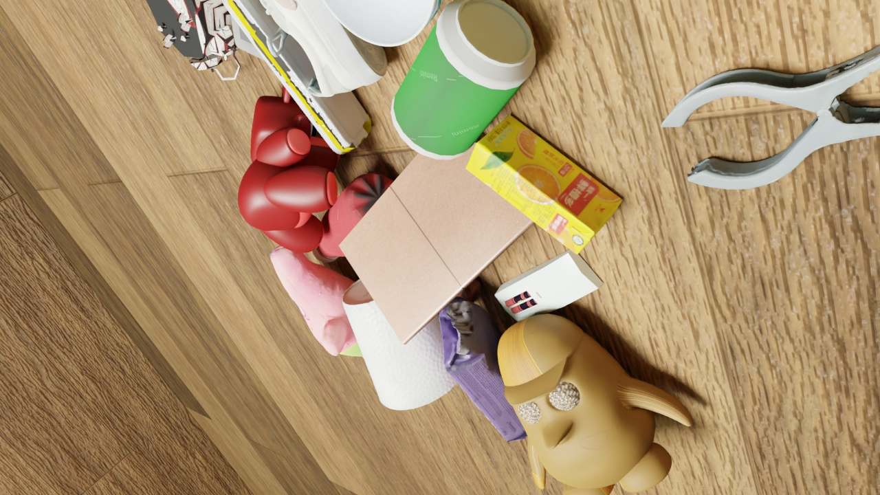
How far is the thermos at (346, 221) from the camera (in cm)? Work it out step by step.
Opposite edges: (375, 172), (319, 260)
True span across the view ~ 13.9 cm
Apparent span = sqrt((375 - 319)**2 + (260 - 172)**2) = 104 px
Focal length ~ 630 px
Distance = focal length * true span / apparent span = 630 * 13.9 / 104 = 84.2 cm
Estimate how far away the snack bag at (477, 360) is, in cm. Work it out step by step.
Opposite edges: (470, 300), (507, 441)
True span across the view ~ 17.8 cm
Apparent span = sqrt((507 - 470)**2 + (441 - 300)**2) = 146 px
Distance = focal length * true span / apparent span = 630 * 17.8 / 146 = 76.8 cm
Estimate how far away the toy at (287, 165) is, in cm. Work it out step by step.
Opposite edges: (301, 110), (275, 242)
True span across the view ~ 16.5 cm
Apparent span = sqrt((301 - 275)**2 + (242 - 110)**2) = 135 px
Distance = focal length * true span / apparent span = 630 * 16.5 / 135 = 77.0 cm
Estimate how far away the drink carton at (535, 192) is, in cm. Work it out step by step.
Opposite edges: (482, 137), (601, 227)
True span across the view ~ 13.9 cm
Apparent span = sqrt((601 - 482)**2 + (227 - 137)**2) = 149 px
Distance = focal length * true span / apparent span = 630 * 13.9 / 149 = 58.8 cm
